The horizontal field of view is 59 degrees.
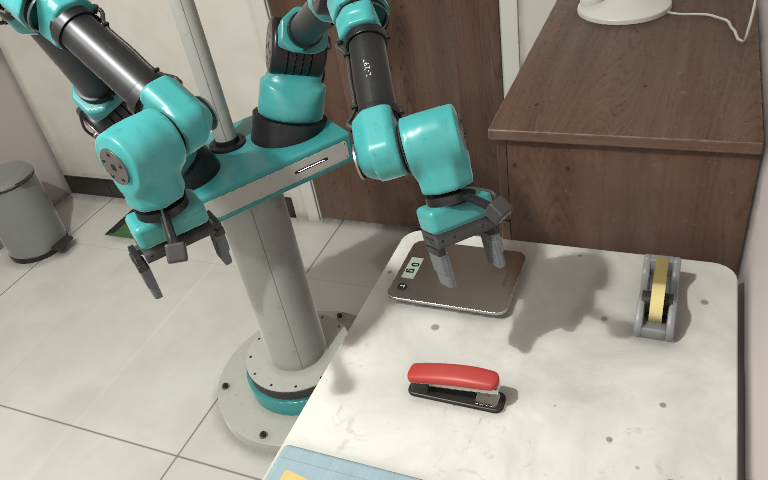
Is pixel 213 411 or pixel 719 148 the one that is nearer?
pixel 719 148

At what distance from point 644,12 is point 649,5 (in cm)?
3.1

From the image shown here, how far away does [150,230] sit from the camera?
876 mm

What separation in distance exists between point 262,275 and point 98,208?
69.22 inches

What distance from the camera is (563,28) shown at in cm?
158.2

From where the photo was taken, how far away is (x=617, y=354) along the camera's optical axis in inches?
41.77

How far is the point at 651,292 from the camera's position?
107.9 cm

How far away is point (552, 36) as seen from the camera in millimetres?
1555

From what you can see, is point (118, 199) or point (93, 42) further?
point (118, 199)

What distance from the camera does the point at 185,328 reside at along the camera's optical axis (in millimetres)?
2403

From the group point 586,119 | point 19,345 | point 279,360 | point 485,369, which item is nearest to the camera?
point 485,369

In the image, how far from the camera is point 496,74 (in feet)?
7.029

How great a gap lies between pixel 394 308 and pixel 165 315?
1500mm

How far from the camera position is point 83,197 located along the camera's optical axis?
3.279 m

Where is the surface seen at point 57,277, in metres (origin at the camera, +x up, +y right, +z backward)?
(-0.152, -1.321, -2.775)

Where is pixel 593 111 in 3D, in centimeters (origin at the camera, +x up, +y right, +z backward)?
(23.4, 38.2, -125.1)

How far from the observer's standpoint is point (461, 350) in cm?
111.7

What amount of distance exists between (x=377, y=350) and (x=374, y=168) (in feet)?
1.200

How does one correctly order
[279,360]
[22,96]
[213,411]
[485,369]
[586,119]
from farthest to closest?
[22,96] > [213,411] > [279,360] > [586,119] > [485,369]

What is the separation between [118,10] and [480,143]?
1.429 m

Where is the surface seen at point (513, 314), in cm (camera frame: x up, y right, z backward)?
(-12.7, 22.0, -116.5)

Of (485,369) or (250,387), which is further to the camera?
(250,387)

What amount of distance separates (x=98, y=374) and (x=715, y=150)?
1983 millimetres
